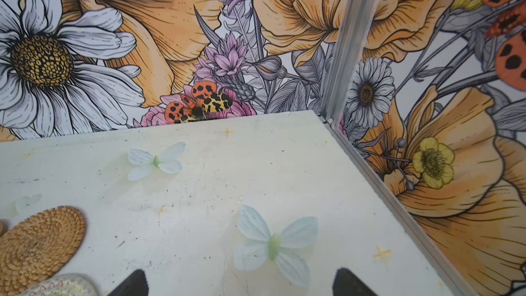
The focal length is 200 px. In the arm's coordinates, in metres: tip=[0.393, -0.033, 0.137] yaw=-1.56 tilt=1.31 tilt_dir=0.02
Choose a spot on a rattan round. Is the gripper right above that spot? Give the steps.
Rattan round: pixel (32, 251)
Spot straight below the gripper: below the picture
Error right in the picture ≈ -0.256 m
Error up in the picture ≈ 0.085 m
Picture right, in the arm's axes = (cos(yaw), sin(yaw)) = (cos(-1.56), sin(-1.56)) = (0.011, -1.000)
Picture up, in the arm's axes = (-sin(yaw), cos(yaw)) = (1.000, 0.011)
Move = error right · picture right + error up · picture up = -0.256 · (0.011, -1.000) + 0.085 · (1.000, 0.011) = (0.082, 0.257) m
New position = tip + move = (0.393, -0.033) + (0.082, 0.257) = (0.475, 0.224) m
Distance to move = √(0.082² + 0.257²) = 0.270 m
Lined up (within 0.02 m)? 0.270 ≥ 0.02, so no
